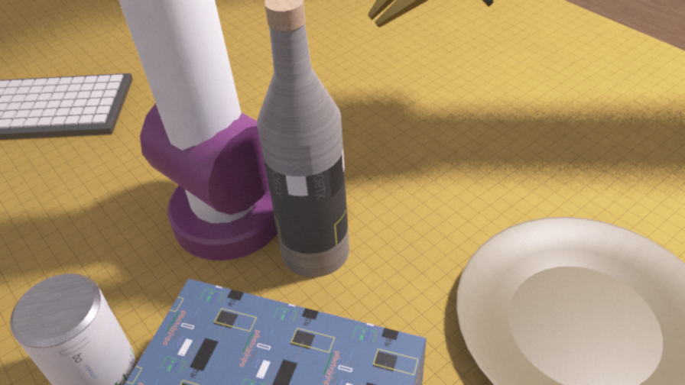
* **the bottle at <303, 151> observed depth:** 53.8 centimeters.
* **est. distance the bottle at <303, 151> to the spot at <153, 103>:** 44.4 centimeters.
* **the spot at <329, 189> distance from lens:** 58.4 centimeters.
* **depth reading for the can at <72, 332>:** 50.4 centimeters.
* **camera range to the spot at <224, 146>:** 58.7 centimeters.
